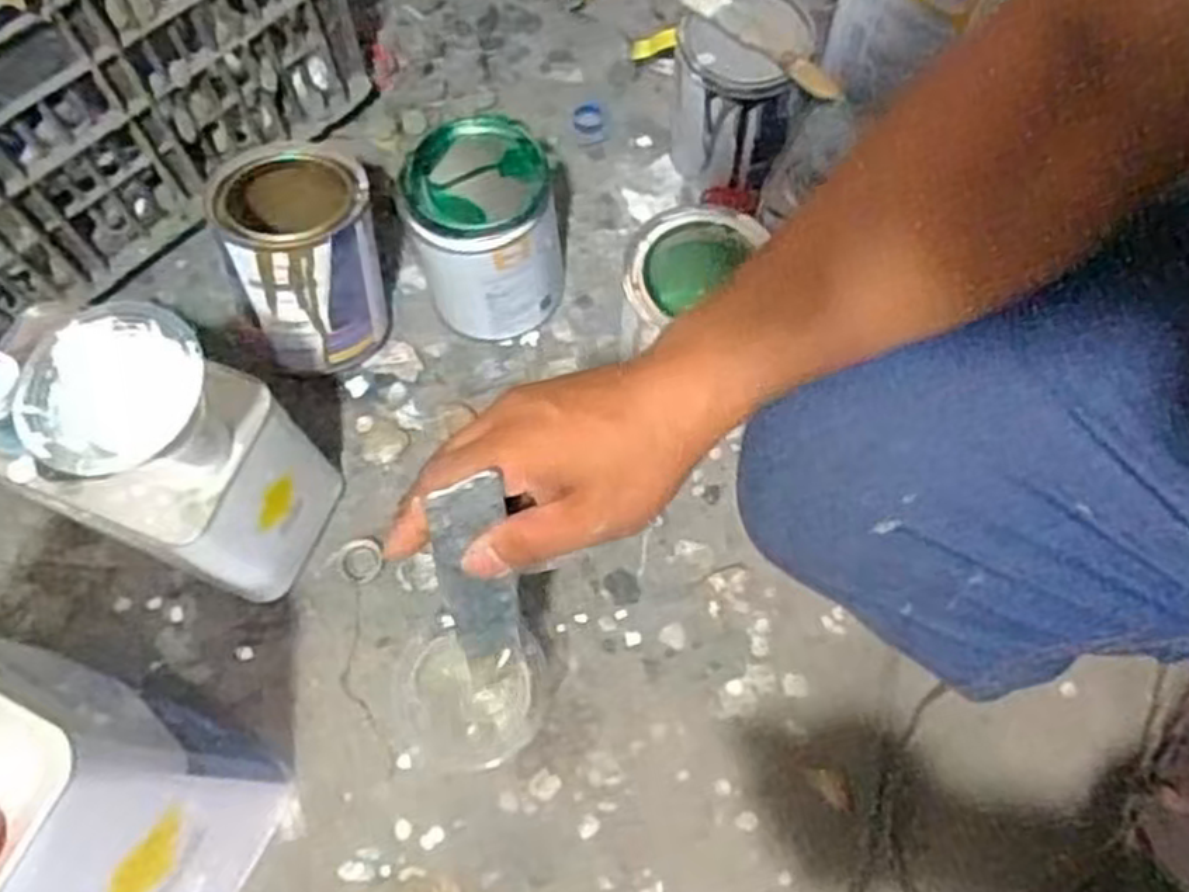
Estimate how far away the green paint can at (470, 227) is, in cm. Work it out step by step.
Endpoints: (480, 114), (480, 341)
True size ~ 17.0 cm
Apparent size = 341 - 114 = 227 px
Focal length ~ 1030 px
Distance from the camera = focal length * true size / apparent size = 1030 * 17.0 / 227 = 77.1 cm
